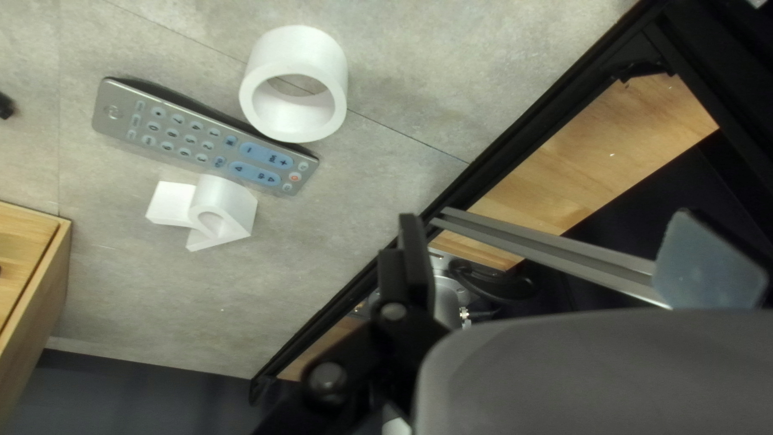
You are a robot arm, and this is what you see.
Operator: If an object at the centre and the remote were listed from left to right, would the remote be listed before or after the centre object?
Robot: before
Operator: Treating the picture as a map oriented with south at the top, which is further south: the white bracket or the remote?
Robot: the remote
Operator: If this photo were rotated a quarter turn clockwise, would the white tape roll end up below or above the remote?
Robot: below
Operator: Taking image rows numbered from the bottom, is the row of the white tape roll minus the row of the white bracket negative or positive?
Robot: positive
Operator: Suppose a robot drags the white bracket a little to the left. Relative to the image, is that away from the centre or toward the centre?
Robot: away from the centre
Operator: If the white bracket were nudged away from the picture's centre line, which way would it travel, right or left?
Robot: left
